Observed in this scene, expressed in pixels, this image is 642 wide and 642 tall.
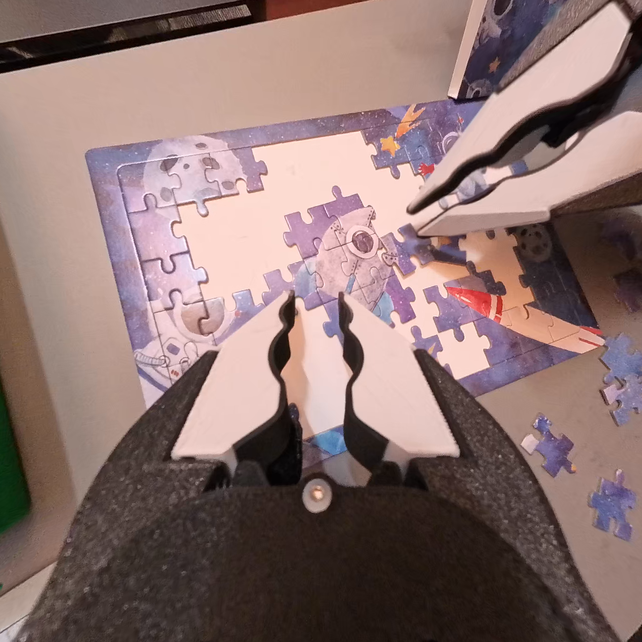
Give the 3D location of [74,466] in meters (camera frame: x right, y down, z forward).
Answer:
(-0.123, 0.073, 0.134)

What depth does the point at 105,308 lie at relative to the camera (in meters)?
0.149

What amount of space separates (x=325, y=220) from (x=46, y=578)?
0.233 metres

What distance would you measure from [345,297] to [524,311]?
14.6 cm

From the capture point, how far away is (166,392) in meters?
0.077

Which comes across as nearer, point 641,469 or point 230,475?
point 230,475

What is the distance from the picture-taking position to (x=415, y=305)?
178 mm

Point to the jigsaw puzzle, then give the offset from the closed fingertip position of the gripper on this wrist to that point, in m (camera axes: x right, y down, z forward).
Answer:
[215, 222], offset (-0.065, -0.047, 0.014)

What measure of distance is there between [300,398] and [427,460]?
103 mm

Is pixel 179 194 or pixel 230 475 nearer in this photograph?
pixel 230 475

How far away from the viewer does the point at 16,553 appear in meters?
0.125

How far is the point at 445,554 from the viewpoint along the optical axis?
0.145 ft

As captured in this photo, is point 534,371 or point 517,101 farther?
point 534,371

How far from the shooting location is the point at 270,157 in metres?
0.180

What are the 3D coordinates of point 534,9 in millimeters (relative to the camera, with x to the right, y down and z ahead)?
(143, -209, 181)

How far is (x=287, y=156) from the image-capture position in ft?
0.597

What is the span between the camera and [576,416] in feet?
0.602
